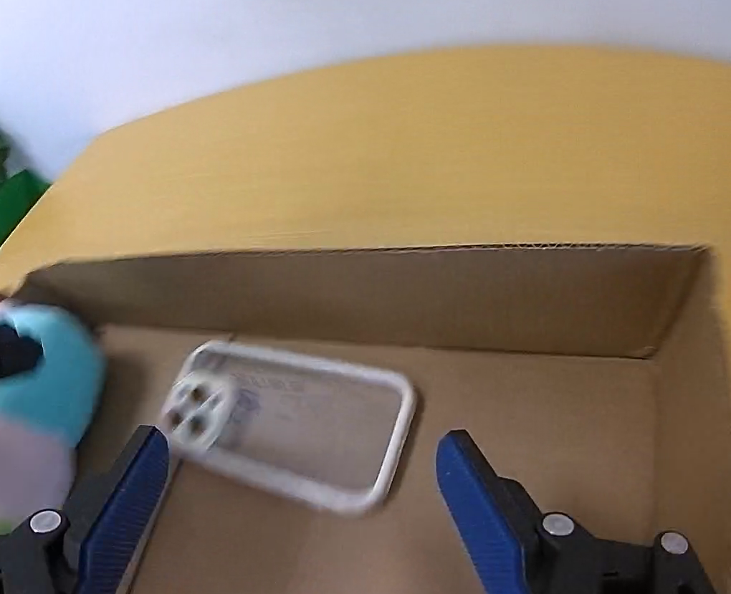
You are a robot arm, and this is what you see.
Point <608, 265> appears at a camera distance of 16.8 cm.
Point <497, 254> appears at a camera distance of 18.1 cm.
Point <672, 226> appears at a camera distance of 27.0 cm.
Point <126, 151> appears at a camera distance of 63.3 cm.
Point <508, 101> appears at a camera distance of 42.2 cm.
